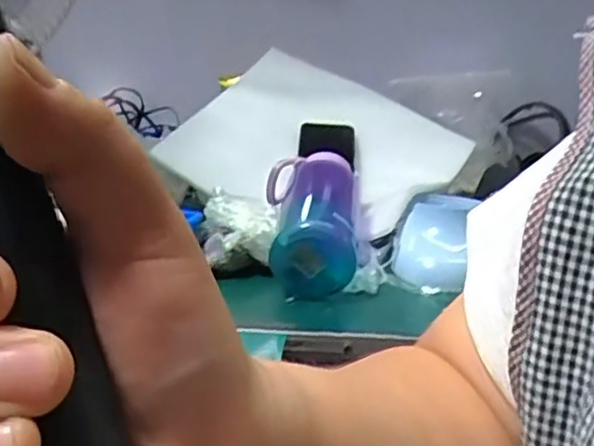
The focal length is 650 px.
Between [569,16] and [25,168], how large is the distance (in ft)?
3.60

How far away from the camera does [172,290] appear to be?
153 mm

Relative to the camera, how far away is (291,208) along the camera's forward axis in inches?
28.83

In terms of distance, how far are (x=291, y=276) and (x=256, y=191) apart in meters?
0.41

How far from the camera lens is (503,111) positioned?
3.478 feet

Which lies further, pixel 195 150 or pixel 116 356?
pixel 195 150

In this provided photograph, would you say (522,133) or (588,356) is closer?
(588,356)

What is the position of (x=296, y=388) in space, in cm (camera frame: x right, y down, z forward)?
(0.0, 4.8, 18.8)

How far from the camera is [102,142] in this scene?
14.6 centimetres

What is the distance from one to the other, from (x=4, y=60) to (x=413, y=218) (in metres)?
0.66

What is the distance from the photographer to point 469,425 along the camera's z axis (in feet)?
0.86

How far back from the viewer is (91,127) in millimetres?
144

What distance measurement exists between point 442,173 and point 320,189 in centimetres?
30.8

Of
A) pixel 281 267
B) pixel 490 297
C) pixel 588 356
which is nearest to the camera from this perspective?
pixel 588 356

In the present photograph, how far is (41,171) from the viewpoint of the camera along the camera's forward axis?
144mm

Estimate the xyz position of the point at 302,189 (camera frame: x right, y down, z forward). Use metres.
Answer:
(0.007, -0.039, 0.746)

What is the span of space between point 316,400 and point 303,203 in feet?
1.84

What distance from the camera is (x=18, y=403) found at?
0.390 ft

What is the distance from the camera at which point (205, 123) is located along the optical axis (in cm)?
91.7

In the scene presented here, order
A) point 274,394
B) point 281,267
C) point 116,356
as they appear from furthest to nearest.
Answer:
point 281,267 > point 274,394 > point 116,356

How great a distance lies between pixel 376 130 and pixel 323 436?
770mm

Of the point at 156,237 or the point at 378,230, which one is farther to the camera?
the point at 378,230

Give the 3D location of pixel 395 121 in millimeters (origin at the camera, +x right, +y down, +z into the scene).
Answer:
(143, -147, 946)
